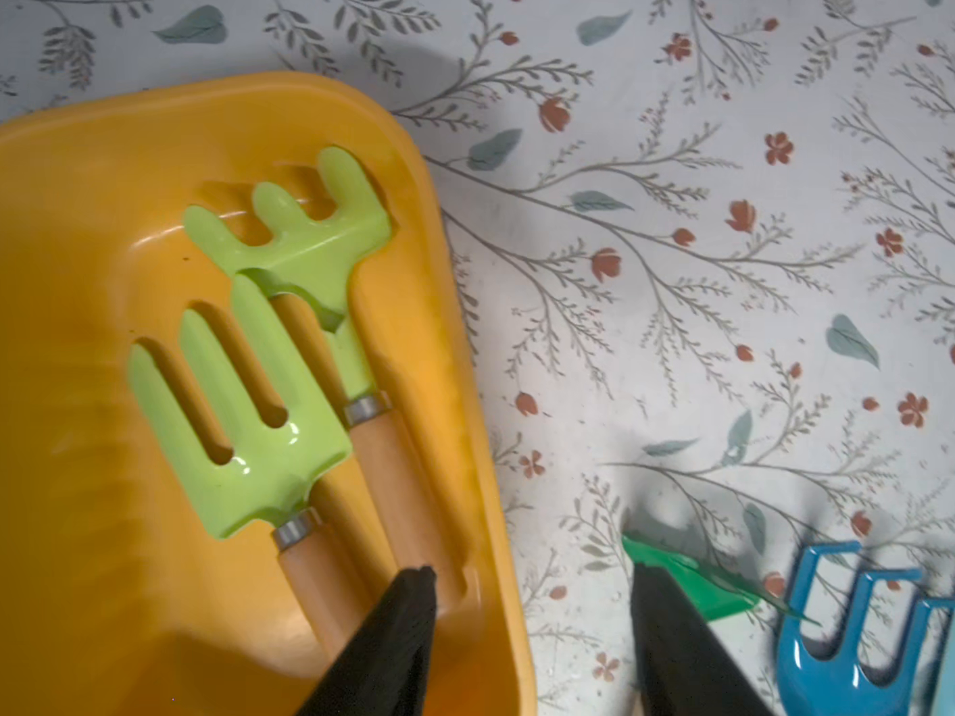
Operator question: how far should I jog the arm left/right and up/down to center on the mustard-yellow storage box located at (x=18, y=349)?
You'd go 17.7 cm left and 1.2 cm up.
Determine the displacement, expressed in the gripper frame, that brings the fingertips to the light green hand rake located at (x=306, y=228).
Move the gripper 9.3 cm left, 3.8 cm up and 12.9 cm forward.
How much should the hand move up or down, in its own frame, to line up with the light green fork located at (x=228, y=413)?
The up/down offset of the light green fork located at (x=228, y=413) from the tool axis, in the tool frame, is 2.9 cm down.
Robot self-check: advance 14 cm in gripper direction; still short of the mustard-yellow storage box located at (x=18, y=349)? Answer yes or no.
No
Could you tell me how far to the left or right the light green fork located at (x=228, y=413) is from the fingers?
12.7 cm left, more or less.
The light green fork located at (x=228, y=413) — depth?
19.5 cm or so.
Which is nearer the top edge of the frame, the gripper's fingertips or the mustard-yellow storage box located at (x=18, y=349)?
The mustard-yellow storage box located at (x=18, y=349) is closer to the top edge than the gripper's fingertips.
